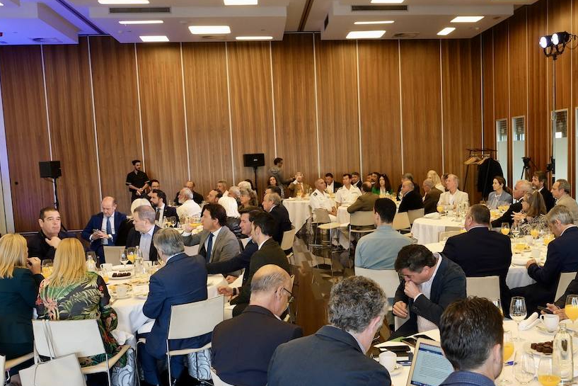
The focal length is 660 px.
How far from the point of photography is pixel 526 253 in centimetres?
636

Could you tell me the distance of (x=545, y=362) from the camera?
254cm

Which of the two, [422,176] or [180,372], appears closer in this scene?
[180,372]

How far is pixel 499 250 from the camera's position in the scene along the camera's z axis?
17.7 ft

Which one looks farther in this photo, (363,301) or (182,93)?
(182,93)

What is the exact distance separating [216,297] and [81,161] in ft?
44.1

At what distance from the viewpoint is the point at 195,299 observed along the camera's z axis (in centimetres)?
517

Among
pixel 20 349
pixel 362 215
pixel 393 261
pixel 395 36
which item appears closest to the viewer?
pixel 20 349

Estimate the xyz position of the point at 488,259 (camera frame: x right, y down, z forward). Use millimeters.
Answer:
(1683, 558, 5408)

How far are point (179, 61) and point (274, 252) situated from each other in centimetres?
1269

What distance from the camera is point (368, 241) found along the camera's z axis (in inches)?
243

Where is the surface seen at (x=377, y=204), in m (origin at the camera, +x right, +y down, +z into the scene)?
(0.89, 0.11, 6.56)

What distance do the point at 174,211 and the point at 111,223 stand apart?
70.4 inches

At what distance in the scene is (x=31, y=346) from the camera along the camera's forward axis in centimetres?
500

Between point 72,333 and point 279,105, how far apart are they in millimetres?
13383

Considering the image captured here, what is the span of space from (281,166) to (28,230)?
6.67 m

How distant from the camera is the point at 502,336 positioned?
75.9 inches

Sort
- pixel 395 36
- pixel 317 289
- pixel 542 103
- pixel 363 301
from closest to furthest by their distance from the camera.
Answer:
1. pixel 363 301
2. pixel 317 289
3. pixel 542 103
4. pixel 395 36

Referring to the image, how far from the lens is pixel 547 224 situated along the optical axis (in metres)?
7.01

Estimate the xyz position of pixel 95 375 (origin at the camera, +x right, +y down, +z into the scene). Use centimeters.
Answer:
(-146, 139, 510)

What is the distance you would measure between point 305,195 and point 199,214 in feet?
16.1

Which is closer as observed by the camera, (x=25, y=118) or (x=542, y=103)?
(x=542, y=103)

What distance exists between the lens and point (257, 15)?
43.9 feet
